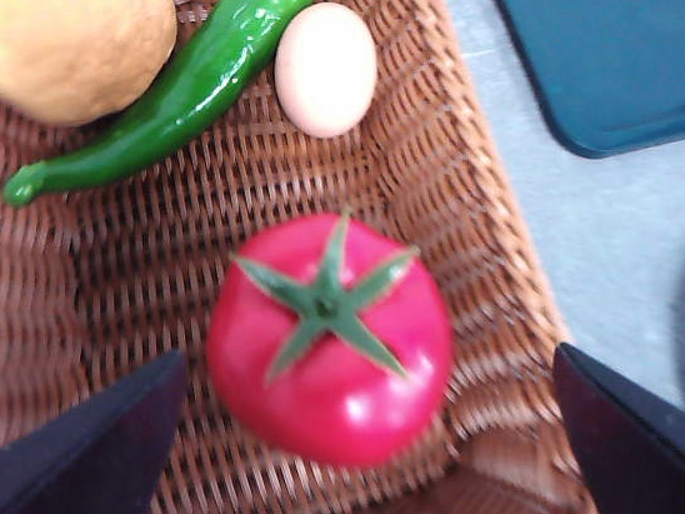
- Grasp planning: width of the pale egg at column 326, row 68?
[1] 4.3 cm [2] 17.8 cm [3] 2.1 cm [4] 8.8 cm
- [1] 4.3 cm
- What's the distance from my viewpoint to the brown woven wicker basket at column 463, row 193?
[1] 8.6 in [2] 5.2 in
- [1] 8.6 in
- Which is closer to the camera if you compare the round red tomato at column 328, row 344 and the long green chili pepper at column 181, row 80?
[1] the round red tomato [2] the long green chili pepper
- [1] the round red tomato
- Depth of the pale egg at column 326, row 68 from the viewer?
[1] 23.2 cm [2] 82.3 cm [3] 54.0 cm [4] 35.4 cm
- [1] 23.2 cm
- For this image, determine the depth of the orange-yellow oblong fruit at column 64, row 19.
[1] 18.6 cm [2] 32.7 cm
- [1] 18.6 cm
